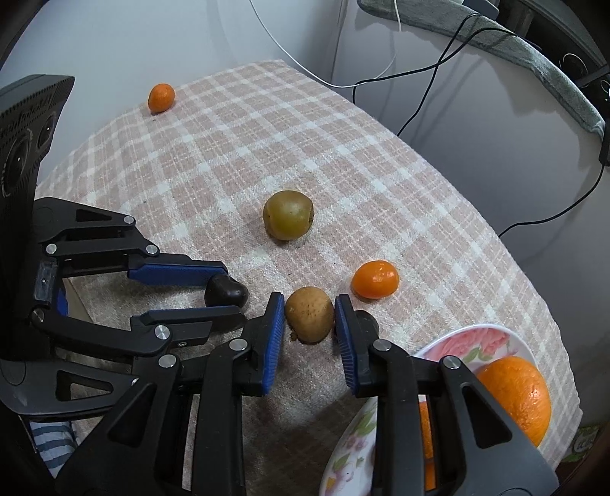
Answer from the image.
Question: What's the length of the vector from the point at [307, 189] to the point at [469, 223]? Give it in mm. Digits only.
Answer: 157

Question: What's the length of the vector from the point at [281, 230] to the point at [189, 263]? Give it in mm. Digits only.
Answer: 59

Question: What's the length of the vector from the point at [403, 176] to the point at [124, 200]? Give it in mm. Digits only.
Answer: 253

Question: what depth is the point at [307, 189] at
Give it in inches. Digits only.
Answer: 7.1

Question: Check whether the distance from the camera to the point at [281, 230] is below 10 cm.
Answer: no

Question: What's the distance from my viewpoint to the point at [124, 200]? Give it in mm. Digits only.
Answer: 157

